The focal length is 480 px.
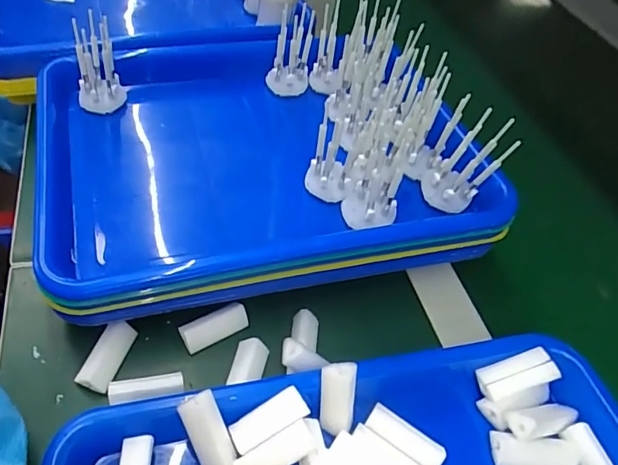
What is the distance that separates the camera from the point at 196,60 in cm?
43.5

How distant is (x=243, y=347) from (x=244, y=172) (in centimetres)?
14.7

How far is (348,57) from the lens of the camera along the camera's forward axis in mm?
422

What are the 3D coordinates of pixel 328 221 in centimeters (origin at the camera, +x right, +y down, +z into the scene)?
(1.3, -0.8, 37.3)

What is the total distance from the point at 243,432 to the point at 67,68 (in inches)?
13.02

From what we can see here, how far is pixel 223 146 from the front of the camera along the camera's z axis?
1.313ft

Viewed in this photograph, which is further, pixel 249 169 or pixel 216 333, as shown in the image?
pixel 249 169

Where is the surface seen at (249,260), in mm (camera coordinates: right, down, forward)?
(-37, 17, 297)

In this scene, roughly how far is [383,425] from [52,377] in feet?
0.684

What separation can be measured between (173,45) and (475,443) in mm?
393

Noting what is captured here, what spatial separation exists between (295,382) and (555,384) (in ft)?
0.557

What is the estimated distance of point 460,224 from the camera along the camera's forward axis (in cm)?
34.6

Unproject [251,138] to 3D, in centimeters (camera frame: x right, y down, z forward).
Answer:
(-5.0, -8.1, 41.5)

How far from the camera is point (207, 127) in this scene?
409 mm

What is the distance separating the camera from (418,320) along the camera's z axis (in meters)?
0.389

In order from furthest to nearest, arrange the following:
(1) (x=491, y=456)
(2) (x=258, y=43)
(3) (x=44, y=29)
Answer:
(3) (x=44, y=29) > (2) (x=258, y=43) > (1) (x=491, y=456)

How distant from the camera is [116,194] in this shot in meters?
0.355

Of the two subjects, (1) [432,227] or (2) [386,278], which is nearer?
(1) [432,227]

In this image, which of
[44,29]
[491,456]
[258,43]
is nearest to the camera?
[491,456]

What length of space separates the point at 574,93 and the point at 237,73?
41.30 inches

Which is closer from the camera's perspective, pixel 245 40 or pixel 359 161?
pixel 359 161

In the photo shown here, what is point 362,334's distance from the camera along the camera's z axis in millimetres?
373

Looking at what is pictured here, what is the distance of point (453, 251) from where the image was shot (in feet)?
1.195
